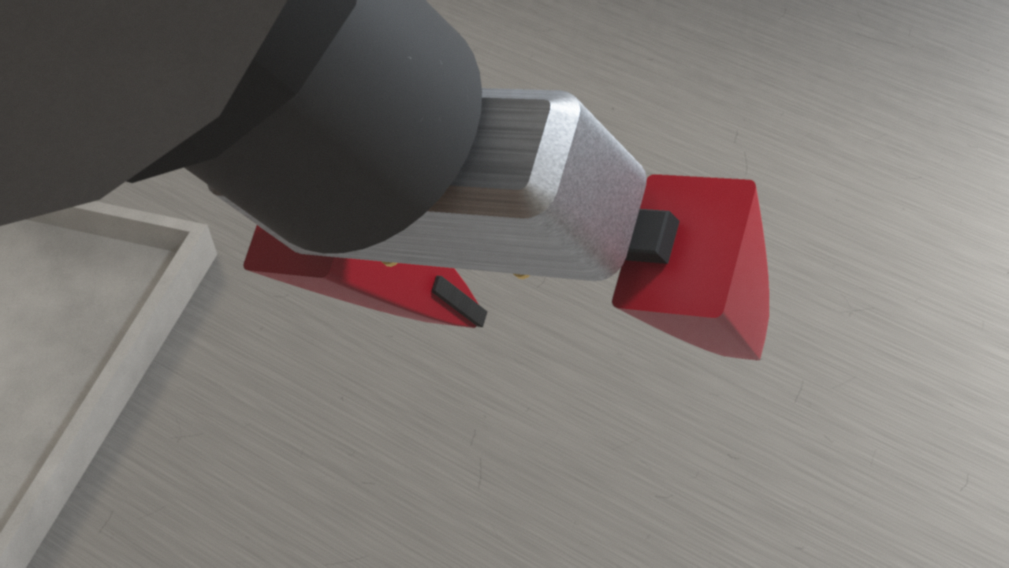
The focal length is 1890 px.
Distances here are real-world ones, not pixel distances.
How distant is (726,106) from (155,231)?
0.284 m

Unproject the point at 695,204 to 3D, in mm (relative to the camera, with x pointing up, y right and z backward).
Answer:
(16, 39, -382)

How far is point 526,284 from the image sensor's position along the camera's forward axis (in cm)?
86.8

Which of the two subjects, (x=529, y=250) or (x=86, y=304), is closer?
(x=529, y=250)

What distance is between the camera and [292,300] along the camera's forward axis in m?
0.878

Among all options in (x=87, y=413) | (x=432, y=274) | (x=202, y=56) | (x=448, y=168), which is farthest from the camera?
(x=87, y=413)

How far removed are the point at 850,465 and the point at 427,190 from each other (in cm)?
46.9

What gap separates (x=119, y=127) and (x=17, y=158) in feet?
0.048

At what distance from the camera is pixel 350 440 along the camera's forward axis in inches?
32.27

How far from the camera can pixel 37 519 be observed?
795mm

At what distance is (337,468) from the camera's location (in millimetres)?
810

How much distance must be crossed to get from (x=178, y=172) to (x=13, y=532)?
23.0 cm

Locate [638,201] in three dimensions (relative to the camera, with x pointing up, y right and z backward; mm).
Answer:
(16, 27, -376)

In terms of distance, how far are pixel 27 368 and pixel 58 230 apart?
86 millimetres

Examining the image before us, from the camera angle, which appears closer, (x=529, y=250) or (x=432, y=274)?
(x=529, y=250)

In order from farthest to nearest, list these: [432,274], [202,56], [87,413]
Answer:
[87,413] → [432,274] → [202,56]

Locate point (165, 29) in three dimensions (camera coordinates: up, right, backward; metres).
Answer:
(0.034, -0.045, -0.252)

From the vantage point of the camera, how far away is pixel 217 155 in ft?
0.998

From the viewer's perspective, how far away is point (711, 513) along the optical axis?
2.540 feet

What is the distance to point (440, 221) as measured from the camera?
14.42 inches

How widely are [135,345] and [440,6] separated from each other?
0.271m

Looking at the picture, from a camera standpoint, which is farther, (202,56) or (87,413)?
(87,413)

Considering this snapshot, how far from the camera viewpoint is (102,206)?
0.903m
